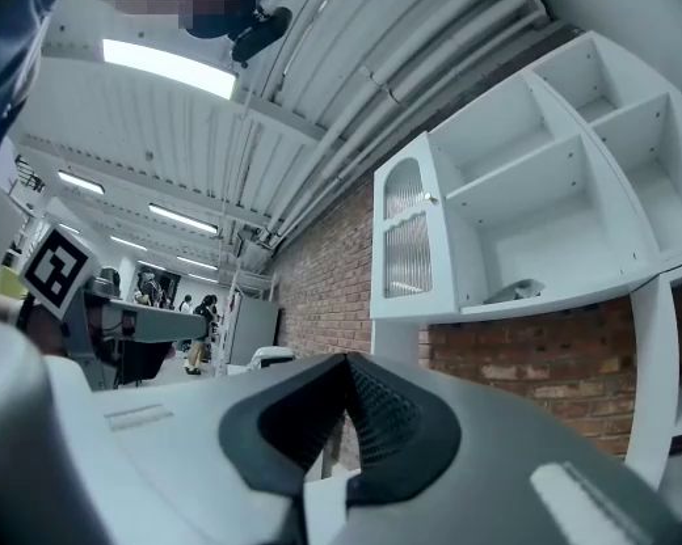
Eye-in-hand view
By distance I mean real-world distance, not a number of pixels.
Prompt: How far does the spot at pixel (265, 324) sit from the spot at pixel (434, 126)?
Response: 102.1 in

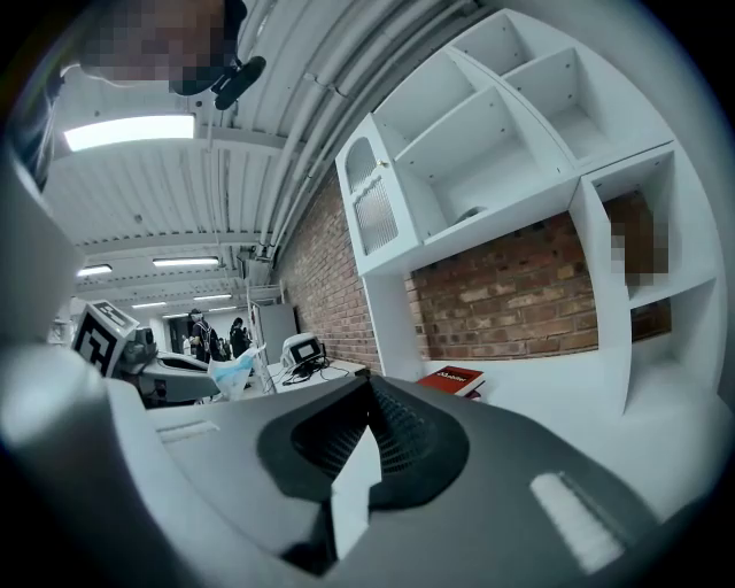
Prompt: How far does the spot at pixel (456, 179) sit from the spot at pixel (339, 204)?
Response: 39.5 in

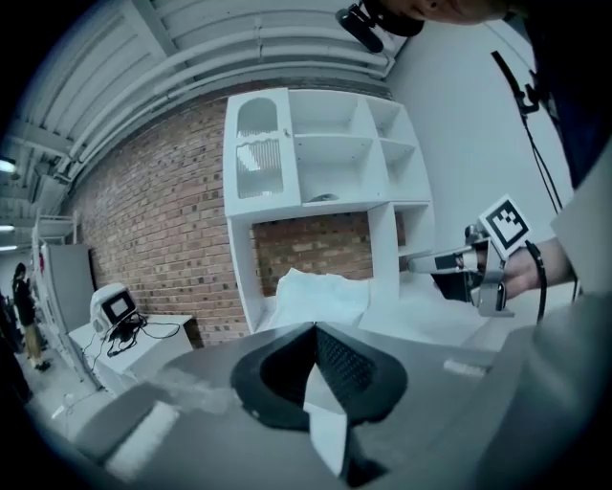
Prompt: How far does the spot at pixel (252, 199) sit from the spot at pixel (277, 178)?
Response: 4.9 in

